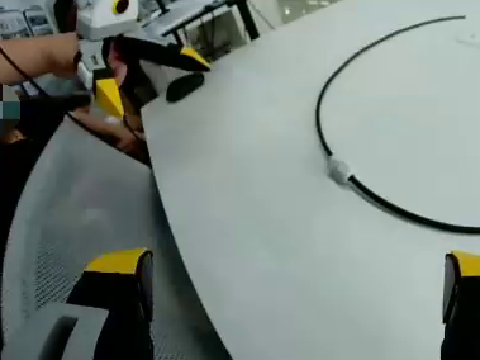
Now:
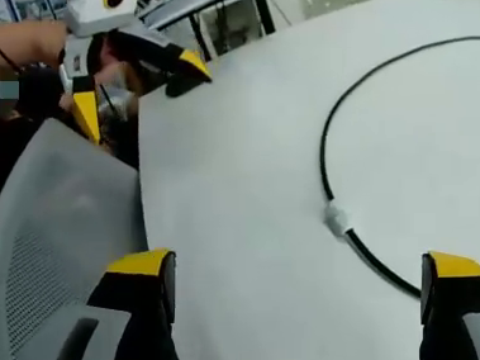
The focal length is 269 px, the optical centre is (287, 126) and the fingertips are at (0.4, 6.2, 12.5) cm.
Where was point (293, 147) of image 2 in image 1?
[290, 124]
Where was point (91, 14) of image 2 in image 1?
[102, 20]
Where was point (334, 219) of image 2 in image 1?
[336, 169]
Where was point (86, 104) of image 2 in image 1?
[109, 88]
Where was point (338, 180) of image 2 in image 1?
[335, 142]
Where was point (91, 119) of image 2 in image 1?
[115, 99]
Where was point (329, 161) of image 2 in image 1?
[325, 127]
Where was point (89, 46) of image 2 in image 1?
[101, 48]
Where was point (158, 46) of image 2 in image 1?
[160, 45]
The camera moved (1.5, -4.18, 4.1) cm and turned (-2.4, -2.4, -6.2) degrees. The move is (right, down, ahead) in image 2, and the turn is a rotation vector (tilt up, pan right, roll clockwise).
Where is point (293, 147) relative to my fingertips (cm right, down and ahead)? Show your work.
Same point in image 1: (290, 124)
Lens distortion: small
With the camera's turn undone = (290, 124) rotated by (2.4, 2.4, 6.2) degrees = (302, 114)
Shift in y = 114 − 147 = -33 px
Pixels from centre = 114 − 126 = -12 px
Depth = (focal length × move down − pixels from centre × move ahead) / shift = (269 × (-4.18) − (-12) × 4.1) / (-33) = (-1124.42 − (-49.2)) / (-33) = -1075.22 / (-33) = 32.6 cm
Right of the camera = (x − centre x) × depth / focal length = (293 − 287) × 32.6 / 269 = 0.7 cm
Down from the camera = (y − centre y) × depth / focal length = (147 − 126) × 32.6 / 269 = 2.5 cm
From the fingertips = (right, down, depth) − fingertips = (0.7, 2.5, 32.6) − (0.4, 6.2, 12.5) = (0.3, -3.7, 20.1) cm
Would the fingertips close on that exact spot? no
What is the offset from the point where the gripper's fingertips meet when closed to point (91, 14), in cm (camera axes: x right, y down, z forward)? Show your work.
Same point in image 1: (102, 20)
Lens distortion: too large to triangulate
Estimated depth ≈ 19.3 cm
Right of the camera ≈ -19.1 cm
Down from the camera ≈ -10.9 cm
From the fingertips = (right, down, depth) − fingertips = (-19.1, -10.9, 19.3) − (0.4, 6.2, 12.5) = (-19.5, -17.1, 6.8) cm
Would the fingertips close on that exact spot? no
